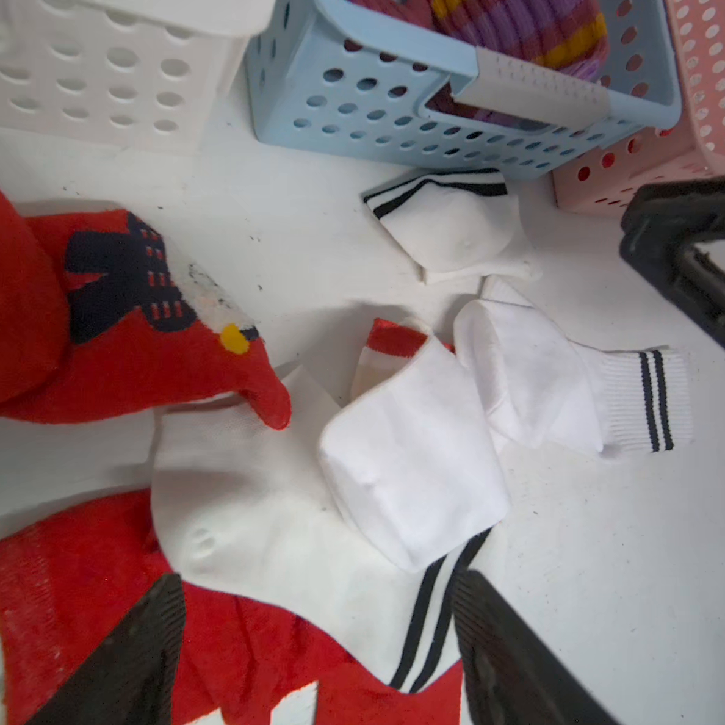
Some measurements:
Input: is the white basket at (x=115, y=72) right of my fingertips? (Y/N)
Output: N
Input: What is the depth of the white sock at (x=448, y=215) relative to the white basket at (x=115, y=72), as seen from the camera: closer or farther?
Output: farther
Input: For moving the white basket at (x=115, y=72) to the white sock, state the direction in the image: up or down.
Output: down
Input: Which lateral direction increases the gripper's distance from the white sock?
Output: left
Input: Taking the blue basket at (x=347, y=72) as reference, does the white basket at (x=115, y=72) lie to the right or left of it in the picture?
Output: left
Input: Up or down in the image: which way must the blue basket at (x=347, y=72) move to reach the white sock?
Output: down
